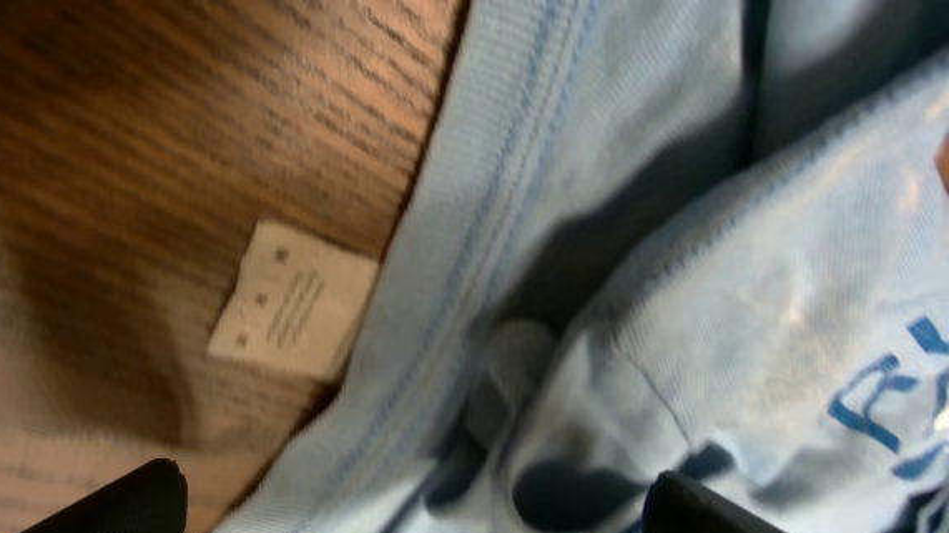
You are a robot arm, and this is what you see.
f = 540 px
What move do the gripper fingers need, in their own frame, to reach the fabric at (559, 371) (inches)?

1.0 inches to the right, 0.8 inches up and 0.3 inches forward from the fingertips.

